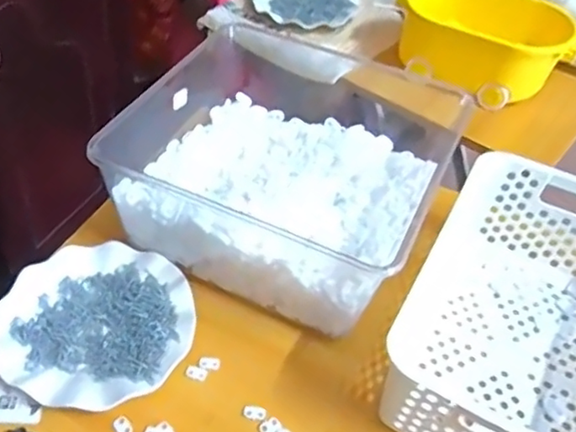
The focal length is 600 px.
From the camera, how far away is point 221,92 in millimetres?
743

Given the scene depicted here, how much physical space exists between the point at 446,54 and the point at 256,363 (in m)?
0.548

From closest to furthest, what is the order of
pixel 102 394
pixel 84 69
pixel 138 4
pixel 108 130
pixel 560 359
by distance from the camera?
pixel 102 394, pixel 108 130, pixel 560 359, pixel 84 69, pixel 138 4

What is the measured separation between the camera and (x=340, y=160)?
699 millimetres

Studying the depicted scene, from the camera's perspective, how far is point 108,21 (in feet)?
3.142

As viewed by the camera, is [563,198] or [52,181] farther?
[52,181]

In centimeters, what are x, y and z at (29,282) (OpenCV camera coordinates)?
(-25.8, 6.7, 57.4)

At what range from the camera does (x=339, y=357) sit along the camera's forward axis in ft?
1.917

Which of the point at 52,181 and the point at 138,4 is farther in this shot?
the point at 138,4

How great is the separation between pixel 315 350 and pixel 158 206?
206 mm

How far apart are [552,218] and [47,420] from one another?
53.6cm

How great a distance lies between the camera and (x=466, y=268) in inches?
26.71

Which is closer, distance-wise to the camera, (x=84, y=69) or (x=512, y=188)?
(x=512, y=188)

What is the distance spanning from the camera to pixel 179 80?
65.0 cm

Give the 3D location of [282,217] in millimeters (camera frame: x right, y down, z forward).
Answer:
(-6, 2, 601)

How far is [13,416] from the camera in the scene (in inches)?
19.55

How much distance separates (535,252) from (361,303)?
25.7 cm

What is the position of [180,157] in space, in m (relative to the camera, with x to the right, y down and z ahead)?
(-0.120, -0.065, 0.662)

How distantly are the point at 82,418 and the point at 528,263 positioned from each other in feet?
1.611

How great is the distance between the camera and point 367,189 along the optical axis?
664 mm

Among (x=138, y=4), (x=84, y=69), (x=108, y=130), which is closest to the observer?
(x=108, y=130)

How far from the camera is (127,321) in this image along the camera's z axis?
1.845 feet

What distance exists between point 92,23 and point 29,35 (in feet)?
0.414
